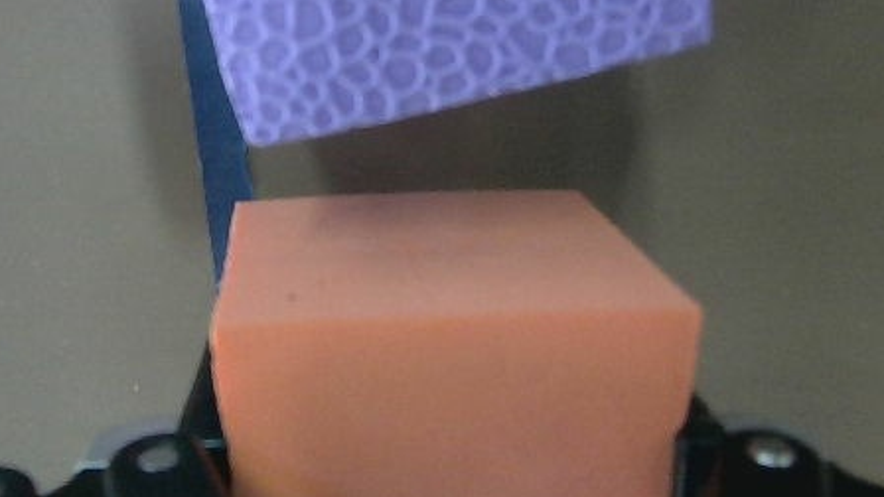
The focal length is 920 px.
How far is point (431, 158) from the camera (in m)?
0.180
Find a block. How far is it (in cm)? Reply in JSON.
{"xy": [454, 373], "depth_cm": 11.1}
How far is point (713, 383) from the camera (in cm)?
19.5
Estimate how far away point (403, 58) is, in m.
0.109
